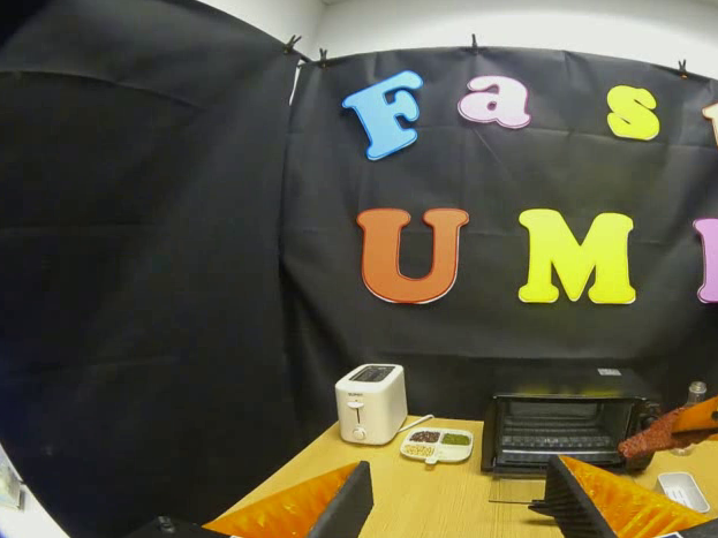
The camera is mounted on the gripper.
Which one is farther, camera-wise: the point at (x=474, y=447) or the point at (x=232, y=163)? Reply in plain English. The point at (x=232, y=163), I'd say.
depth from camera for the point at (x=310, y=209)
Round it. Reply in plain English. 107 cm, roughly.
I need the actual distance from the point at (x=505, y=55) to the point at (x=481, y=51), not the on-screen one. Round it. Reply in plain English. Straight line: 9 cm.
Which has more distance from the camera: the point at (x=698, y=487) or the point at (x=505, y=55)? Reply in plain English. The point at (x=505, y=55) is further away.
